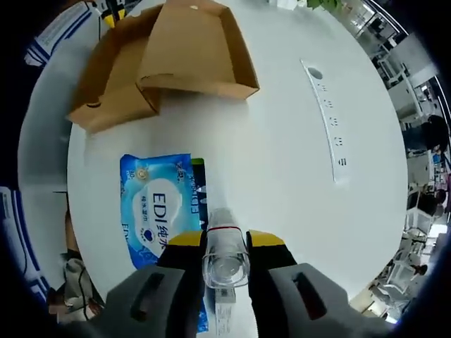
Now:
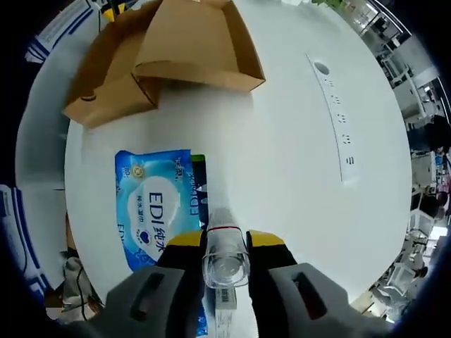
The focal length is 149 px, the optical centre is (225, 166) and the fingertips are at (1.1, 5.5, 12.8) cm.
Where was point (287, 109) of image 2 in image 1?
[281, 114]
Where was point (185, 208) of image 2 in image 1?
[187, 207]
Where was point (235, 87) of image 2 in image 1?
[230, 95]
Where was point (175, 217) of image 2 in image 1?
[177, 216]
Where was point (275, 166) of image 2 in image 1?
[269, 169]
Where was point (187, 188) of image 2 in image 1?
[188, 189]
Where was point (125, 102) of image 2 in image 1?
[128, 109]
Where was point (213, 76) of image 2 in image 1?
[210, 85]
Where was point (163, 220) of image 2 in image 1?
[166, 218]
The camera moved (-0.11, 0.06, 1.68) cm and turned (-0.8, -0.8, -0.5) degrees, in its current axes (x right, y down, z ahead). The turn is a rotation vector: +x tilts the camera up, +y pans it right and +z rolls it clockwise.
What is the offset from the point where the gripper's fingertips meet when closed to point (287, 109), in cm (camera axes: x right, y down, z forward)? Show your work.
Match in image 1: (281, 114)
Lens distortion: too large to triangulate
Depth by eye ~ 21.1 cm
Right of the camera ~ 9.9 cm
Down from the camera ~ -9.1 cm
From the fingertips = (right, down, depth) - fingertips = (9.9, -9.1, 21.1) - (1.1, 5.5, 12.8) = (8.8, -14.6, 8.3) cm
Between the fingers? no
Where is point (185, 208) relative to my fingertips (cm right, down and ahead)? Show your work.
Match in image 1: (187, 207)
Lens distortion: small
Corrected for the turn = (187, 207) rotated by (0.8, 0.8, 0.5) degrees = (189, 204)
Disparity in x = 189 - 185 = 4 px, too small to triangulate
Depth by eye ~ 14.9 cm
Right of the camera ~ -4.3 cm
Down from the camera ~ 4.5 cm
From the fingertips = (right, down, depth) - fingertips = (-4.3, 4.5, 14.9) - (1.1, 5.5, 12.8) = (-5.4, -1.0, 2.1) cm
Between the fingers? no
